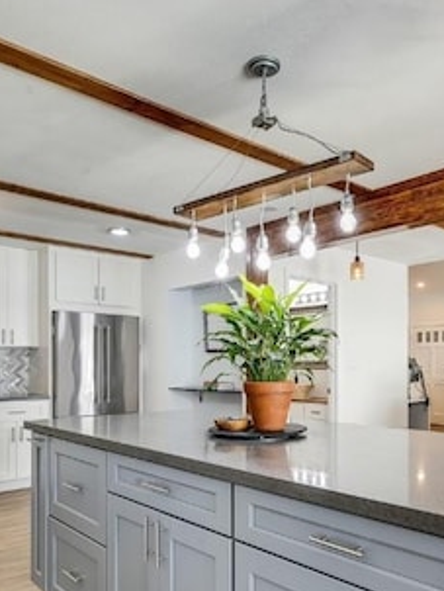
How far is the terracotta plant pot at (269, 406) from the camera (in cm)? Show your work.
Endpoints: (269, 381), (269, 432)
Physical size ~ 20.0 cm
Apparent size = 432 - 381 = 51 px
Focal length ~ 570 px
Depth = focal length * physical size / apparent size = 570 * 20.0 / 51 = 223.5 cm
